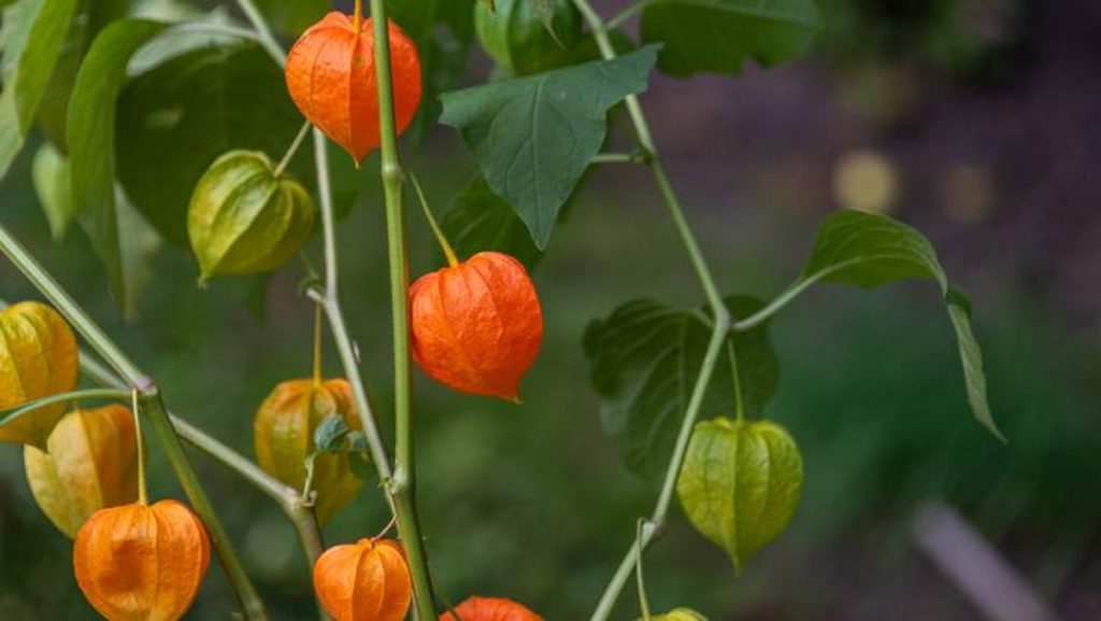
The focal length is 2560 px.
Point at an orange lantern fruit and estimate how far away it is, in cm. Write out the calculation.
Pixel: (476, 324)
Endpoints: (470, 257), (485, 394)
Size in pixels = sqrt((485 - 470)^2 + (394 - 257)^2) = 138 px
Physical size ≈ 4.4 cm
Distance from the camera = focal length * physical size / size in pixels = 2560 * 4.4 / 138 = 81.6 cm
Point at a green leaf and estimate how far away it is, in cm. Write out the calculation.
Pixel: (101, 137)
Endpoints: (115, 23), (117, 300)
Size in pixels = sqrt((117 - 115)^2 + (300 - 23)^2) = 277 px
Physical size ≈ 10.3 cm
Distance from the camera = focal length * physical size / size in pixels = 2560 * 10.3 / 277 = 95.2 cm
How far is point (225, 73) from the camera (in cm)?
104.1
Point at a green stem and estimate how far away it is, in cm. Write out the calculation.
Pixel: (140, 450)
Endpoints: (134, 391), (144, 505)
Size in pixels = sqrt((144 - 134)^2 + (505 - 391)^2) = 114 px
Physical size ≈ 3.7 cm
Distance from the camera = focal length * physical size / size in pixels = 2560 * 3.7 / 114 = 83.1 cm
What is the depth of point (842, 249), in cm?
95.0
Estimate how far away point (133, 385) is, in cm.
82.1
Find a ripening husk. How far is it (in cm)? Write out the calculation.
Pixel: (740, 484)
Endpoints: (738, 572), (742, 420)
Size in pixels = sqrt((742 - 738)^2 + (572 - 420)^2) = 152 px
Physical size ≈ 5.3 cm
Distance from the camera = focal length * physical size / size in pixels = 2560 * 5.3 / 152 = 89.3 cm
